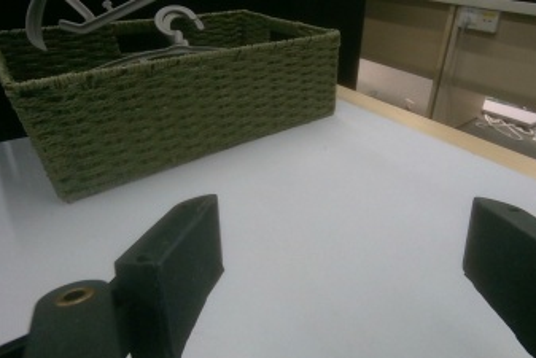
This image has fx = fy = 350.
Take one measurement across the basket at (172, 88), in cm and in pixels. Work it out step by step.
Real span: about 37.4 cm
Edge pixels: (18, 116), (335, 91)
Span in the image = sqrt((335 - 18)^2 + (116 - 91)^2) = 318 px
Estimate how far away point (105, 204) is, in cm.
34.6
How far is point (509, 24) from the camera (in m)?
1.45
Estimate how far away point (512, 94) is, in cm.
156.1
